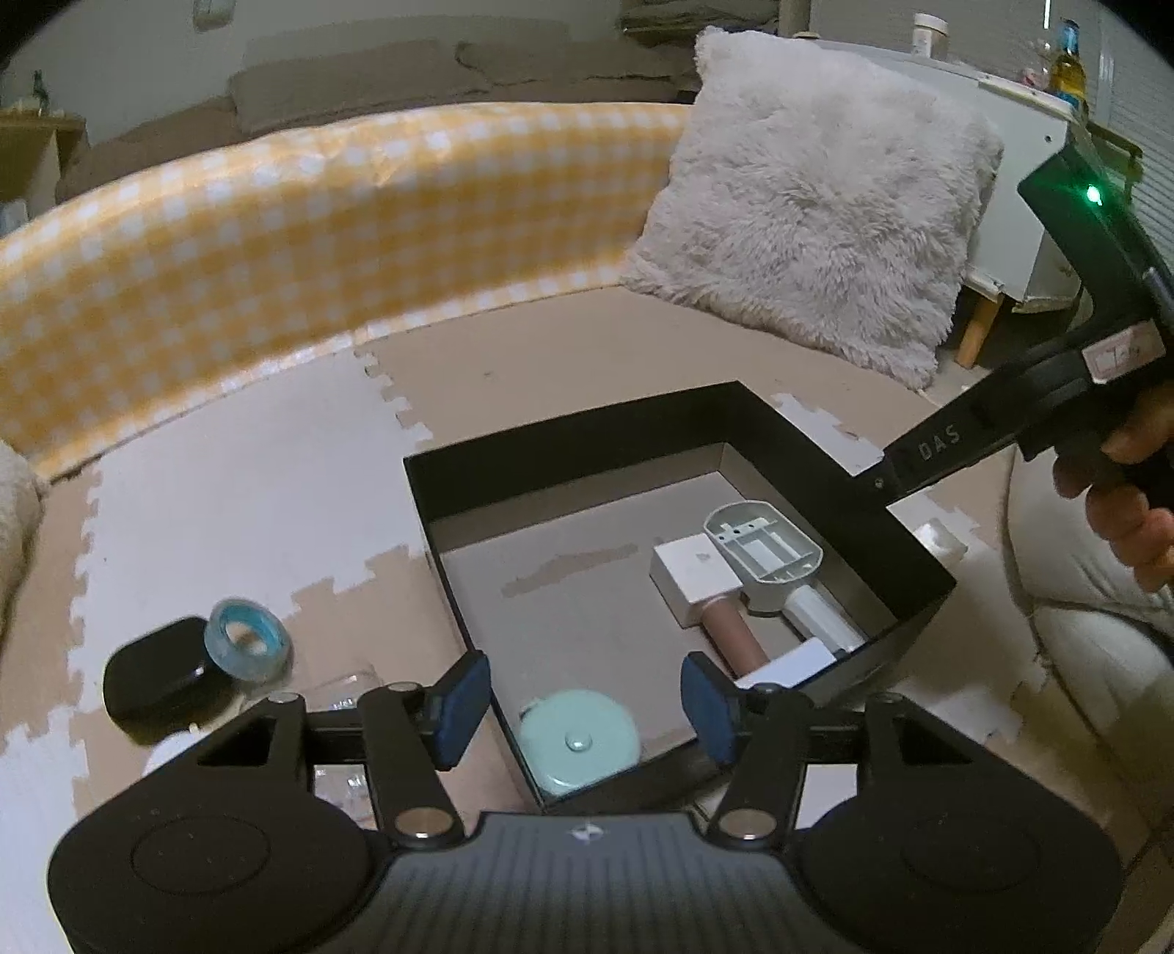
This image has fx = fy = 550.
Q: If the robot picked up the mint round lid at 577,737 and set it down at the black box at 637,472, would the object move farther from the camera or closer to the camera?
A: farther
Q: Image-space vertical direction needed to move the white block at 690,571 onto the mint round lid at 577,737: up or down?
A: down
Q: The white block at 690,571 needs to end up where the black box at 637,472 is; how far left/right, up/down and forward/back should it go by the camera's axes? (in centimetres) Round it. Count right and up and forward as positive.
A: [-2, 5, 6]
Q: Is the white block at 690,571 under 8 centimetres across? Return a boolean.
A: True
